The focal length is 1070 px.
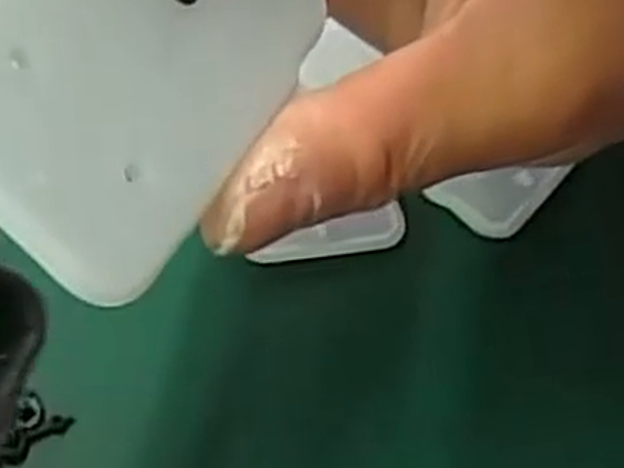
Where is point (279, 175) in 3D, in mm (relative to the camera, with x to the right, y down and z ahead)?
(-5, -8, 148)

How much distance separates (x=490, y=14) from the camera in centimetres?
16.3

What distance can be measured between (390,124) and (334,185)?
0.012m

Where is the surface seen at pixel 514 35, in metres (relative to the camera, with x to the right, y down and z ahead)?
(0.028, -0.029, 0.164)

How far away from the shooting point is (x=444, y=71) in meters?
0.160

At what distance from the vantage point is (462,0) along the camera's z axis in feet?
0.535

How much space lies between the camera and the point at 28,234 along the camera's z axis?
125 mm

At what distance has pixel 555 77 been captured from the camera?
6.53 inches

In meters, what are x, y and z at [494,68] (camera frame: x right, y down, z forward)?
(0.026, -0.024, 0.163)

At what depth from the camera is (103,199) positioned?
132 millimetres

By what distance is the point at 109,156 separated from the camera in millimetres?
135

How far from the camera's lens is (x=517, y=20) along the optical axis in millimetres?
164

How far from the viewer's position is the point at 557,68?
6.54 inches
